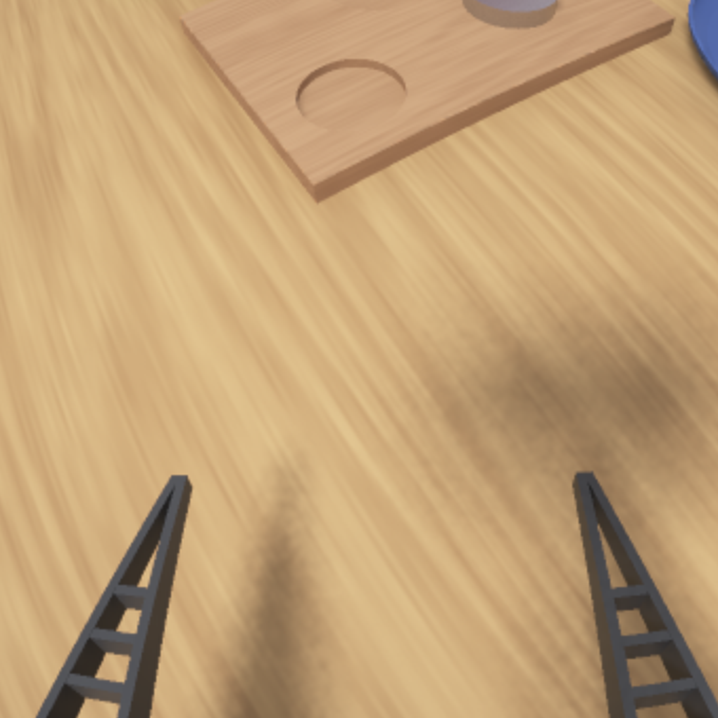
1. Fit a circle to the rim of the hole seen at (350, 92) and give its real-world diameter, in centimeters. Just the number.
3.9
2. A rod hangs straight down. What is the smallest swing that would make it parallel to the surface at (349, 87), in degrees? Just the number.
90
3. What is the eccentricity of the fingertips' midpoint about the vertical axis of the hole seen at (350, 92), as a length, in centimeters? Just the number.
14.7
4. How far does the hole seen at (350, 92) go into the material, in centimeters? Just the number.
0.4
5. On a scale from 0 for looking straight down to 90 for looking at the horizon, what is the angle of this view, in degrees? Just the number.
25
